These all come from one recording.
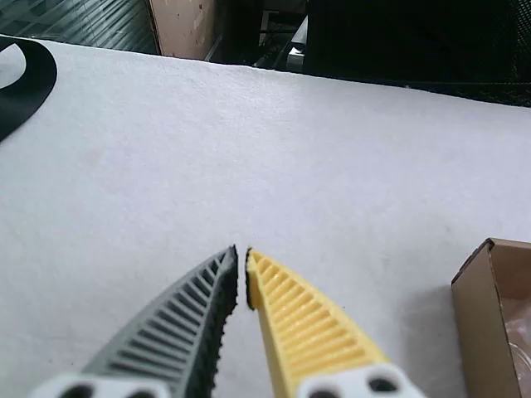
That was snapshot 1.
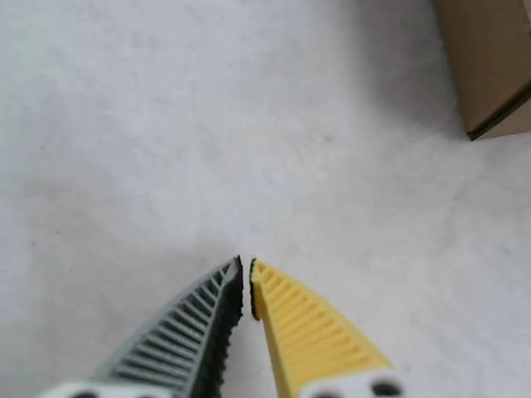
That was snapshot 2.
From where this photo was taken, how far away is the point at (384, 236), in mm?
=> 170
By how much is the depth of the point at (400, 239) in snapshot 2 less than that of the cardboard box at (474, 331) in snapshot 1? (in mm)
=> 34
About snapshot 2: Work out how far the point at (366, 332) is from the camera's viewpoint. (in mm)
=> 166
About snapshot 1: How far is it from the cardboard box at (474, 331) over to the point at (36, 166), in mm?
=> 335
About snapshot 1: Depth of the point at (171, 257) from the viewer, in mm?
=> 254
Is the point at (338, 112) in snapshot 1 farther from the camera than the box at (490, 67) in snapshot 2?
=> yep
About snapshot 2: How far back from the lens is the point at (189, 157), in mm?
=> 185
